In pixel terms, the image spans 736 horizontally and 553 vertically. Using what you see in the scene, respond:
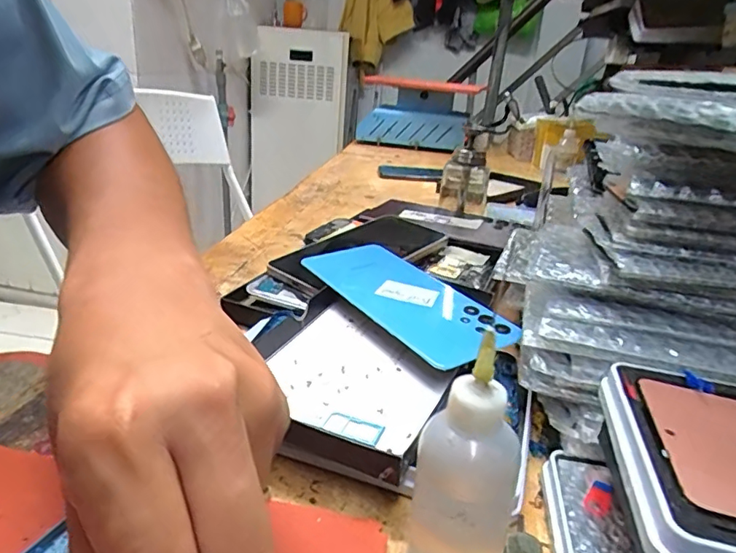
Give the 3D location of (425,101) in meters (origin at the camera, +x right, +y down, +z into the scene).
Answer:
(0.118, -0.361, 1.096)

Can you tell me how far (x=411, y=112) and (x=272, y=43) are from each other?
3.161ft

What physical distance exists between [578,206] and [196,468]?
280 mm

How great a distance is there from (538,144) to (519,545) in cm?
93.8

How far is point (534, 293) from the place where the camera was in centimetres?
32.7

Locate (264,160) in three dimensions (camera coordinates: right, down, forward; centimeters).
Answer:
(-39.0, -43.6, 200.8)

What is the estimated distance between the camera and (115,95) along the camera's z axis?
32.5 centimetres

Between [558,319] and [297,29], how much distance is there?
1821 millimetres

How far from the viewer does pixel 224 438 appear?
14.8 cm

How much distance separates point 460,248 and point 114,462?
396mm

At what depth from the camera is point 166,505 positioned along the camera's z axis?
140 millimetres

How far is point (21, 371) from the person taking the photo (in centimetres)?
144.5

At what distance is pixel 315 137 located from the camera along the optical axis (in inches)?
77.62

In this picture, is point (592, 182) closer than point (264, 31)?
Yes

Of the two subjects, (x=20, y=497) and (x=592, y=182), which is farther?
(x=592, y=182)

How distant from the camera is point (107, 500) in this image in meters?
0.13

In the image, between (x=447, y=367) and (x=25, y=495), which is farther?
(x=447, y=367)

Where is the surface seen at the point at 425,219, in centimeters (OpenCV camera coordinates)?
(6.0, -5.9, 54.7)

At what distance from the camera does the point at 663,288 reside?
0.820 ft

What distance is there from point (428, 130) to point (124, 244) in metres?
0.96

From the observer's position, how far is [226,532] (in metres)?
0.14

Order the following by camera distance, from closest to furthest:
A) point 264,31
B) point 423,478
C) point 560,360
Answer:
point 423,478
point 560,360
point 264,31

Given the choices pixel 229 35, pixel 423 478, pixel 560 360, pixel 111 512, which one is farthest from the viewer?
pixel 229 35
